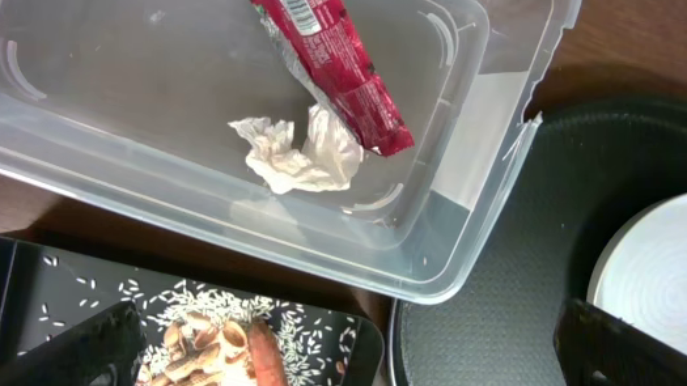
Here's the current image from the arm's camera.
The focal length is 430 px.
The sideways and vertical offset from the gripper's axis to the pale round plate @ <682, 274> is 28 centimeters right and 16 centimeters down.
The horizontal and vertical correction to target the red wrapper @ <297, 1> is 3 centimeters left and 5 centimeters up.
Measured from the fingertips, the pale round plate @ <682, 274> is 38 centimeters away.
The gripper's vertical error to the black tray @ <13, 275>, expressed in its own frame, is 12 centimeters down.
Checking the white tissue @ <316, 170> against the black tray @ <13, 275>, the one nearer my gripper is the white tissue.
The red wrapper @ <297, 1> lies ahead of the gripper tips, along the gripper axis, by 22 centimeters.
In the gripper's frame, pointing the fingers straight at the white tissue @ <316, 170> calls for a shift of 2 centimeters left and 5 centimeters down.
